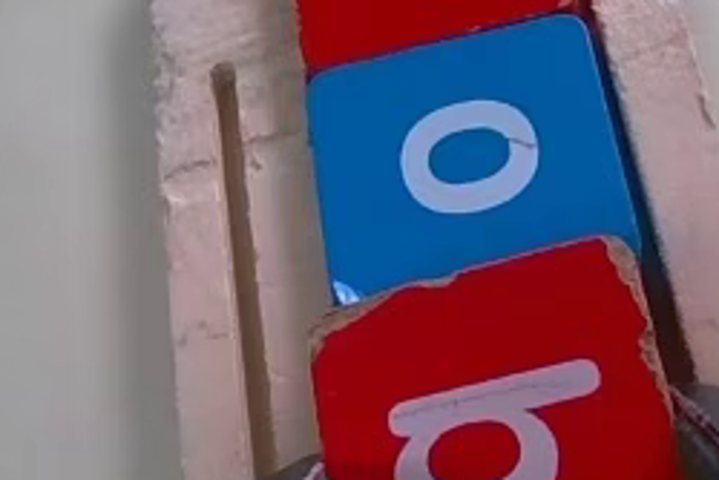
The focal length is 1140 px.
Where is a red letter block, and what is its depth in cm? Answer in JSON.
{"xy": [490, 400], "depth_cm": 9.6}
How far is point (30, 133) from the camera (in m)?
0.138
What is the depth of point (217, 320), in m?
0.119
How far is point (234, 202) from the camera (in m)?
0.125
